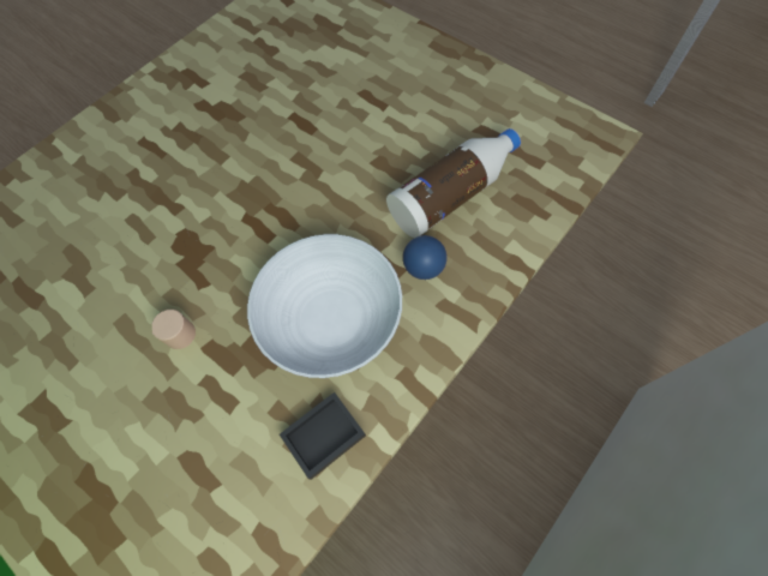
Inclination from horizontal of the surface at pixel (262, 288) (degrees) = 66
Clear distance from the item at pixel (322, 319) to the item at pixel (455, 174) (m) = 0.06
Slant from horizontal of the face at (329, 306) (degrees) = 0
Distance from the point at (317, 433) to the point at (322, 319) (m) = 0.14
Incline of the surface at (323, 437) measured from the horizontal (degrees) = 0
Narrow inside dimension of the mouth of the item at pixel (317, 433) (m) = 0.05
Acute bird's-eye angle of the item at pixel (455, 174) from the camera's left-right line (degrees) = 39
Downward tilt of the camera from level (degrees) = 65
